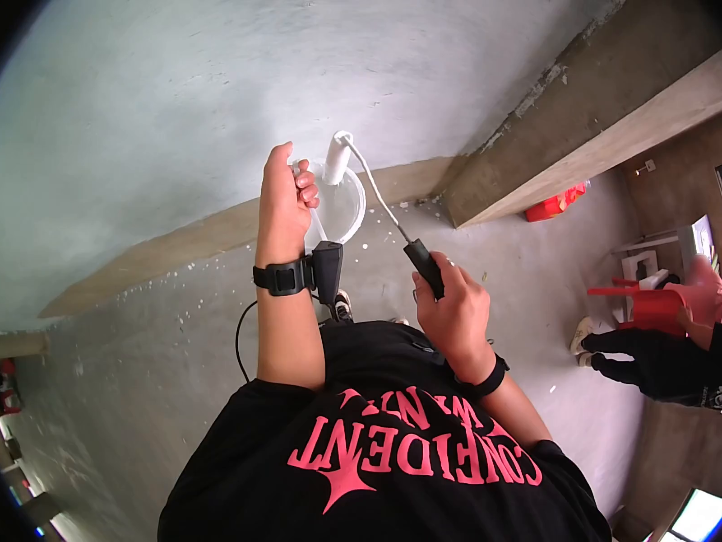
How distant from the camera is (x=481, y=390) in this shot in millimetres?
293

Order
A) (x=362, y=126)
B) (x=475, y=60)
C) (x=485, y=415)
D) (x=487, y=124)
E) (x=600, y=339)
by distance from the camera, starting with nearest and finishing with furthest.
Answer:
(x=485, y=415), (x=475, y=60), (x=362, y=126), (x=487, y=124), (x=600, y=339)

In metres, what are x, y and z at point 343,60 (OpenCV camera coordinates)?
(-0.037, -0.390, 0.406)

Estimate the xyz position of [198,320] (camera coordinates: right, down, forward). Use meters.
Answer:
(-0.970, 0.290, 1.429)

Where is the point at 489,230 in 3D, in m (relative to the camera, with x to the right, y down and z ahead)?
(0.736, -0.236, 1.460)

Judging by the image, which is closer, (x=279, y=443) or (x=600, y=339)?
(x=279, y=443)

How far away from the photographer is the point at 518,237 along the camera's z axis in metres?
1.469

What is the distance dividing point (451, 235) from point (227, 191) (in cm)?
113.4

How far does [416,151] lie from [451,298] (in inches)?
29.52

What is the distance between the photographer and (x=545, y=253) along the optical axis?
1489mm

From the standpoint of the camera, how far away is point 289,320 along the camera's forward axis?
0.305m

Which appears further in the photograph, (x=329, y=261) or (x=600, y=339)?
(x=600, y=339)

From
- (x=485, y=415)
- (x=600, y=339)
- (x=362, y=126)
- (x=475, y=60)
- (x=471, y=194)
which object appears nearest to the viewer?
(x=485, y=415)

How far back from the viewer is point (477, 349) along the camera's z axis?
29.6 centimetres

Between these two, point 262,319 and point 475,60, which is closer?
point 262,319

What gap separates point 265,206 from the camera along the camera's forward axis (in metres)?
0.284

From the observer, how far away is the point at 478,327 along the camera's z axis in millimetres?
297

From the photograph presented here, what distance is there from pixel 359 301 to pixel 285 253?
1219 mm

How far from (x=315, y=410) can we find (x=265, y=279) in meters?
0.147

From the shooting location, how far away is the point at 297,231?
1.014ft

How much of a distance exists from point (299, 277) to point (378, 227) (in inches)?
47.49

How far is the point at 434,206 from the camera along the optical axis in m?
1.478

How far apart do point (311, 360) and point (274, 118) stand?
0.512m
